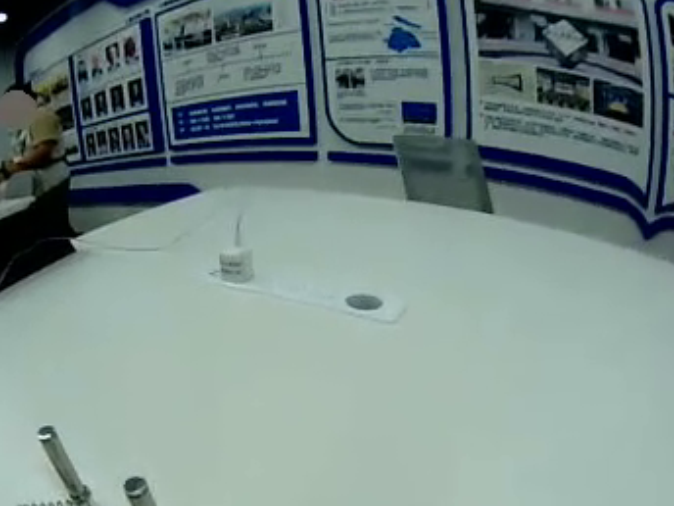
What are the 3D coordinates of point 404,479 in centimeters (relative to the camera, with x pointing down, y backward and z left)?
(13.7, -22.7, -4.7)

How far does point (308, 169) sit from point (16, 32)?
12.941ft

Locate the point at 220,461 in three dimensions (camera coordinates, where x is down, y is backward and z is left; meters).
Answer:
(0.134, -0.233, 0.073)

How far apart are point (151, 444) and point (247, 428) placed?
7.0 cm

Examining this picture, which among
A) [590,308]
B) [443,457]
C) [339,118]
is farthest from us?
[339,118]

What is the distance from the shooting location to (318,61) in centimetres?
214.5

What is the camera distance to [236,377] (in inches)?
12.75

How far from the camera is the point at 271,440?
0.256 meters

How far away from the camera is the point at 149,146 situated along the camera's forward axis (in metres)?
2.873

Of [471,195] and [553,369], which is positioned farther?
[471,195]

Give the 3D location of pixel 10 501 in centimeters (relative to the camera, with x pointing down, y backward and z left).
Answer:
(15.5, -16.9, 21.1)

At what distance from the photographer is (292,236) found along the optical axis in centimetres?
71.0

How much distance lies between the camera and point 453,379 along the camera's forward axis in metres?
0.330

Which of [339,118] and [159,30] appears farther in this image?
[159,30]

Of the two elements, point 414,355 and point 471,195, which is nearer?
point 414,355

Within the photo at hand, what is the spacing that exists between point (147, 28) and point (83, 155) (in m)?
1.456

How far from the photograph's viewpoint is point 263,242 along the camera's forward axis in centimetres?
67.7

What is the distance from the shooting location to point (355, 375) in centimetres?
33.3

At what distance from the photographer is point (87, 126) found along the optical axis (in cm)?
309.3

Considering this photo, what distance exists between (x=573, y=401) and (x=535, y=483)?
0.369 feet

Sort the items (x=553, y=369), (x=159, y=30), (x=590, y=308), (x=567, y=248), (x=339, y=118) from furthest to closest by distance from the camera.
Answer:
(x=159, y=30) > (x=339, y=118) > (x=567, y=248) > (x=590, y=308) > (x=553, y=369)

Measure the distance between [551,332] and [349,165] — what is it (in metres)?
1.991

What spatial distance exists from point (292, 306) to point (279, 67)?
2.153 metres
